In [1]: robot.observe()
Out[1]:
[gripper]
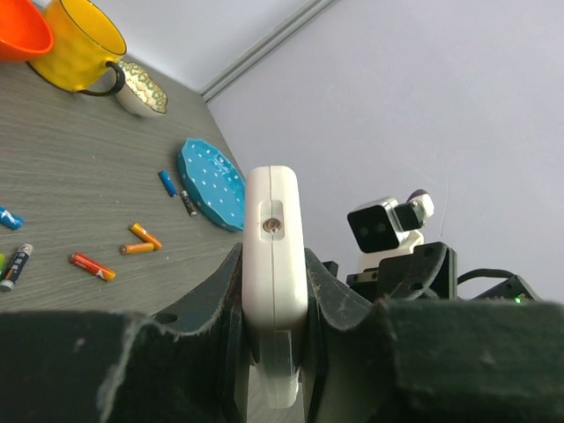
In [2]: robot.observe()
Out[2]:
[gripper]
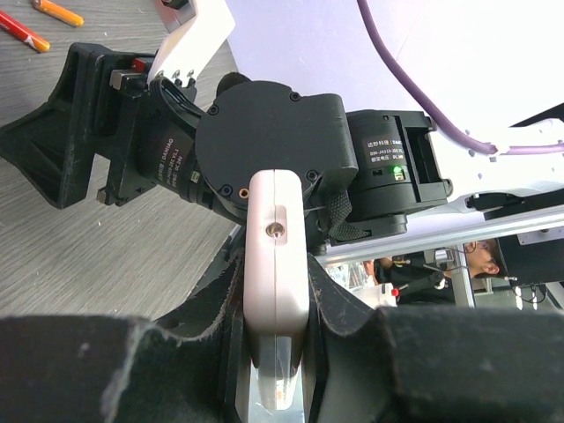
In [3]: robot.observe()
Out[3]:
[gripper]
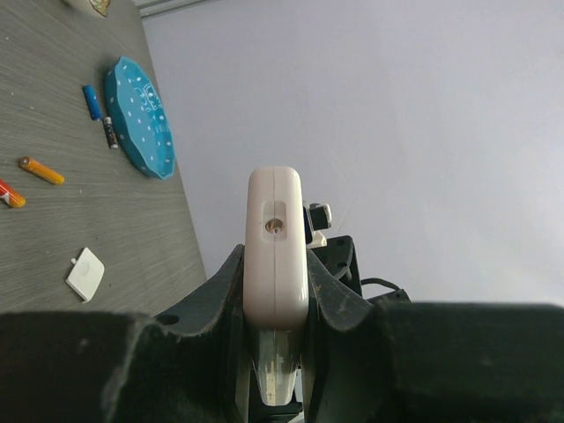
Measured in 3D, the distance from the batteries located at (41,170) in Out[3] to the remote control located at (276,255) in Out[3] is 31.0 cm.
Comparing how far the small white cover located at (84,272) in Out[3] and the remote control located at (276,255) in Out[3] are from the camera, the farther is the small white cover.
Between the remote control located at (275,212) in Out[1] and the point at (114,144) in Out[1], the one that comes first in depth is the remote control located at (275,212) in Out[1].
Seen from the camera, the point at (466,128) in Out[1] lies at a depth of 69.2 cm.
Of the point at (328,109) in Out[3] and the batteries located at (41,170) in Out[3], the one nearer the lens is the batteries located at (41,170) in Out[3].
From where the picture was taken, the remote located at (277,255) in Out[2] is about 8.8 cm away.
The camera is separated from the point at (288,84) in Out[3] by 76.6 cm.
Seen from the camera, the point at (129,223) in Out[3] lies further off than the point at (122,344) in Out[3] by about 42.4 cm.
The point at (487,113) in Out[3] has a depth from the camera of 75.8 cm.
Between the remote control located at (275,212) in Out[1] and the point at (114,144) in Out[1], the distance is 43.7 cm.
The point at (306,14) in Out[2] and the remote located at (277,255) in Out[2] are 71.5 cm apart.
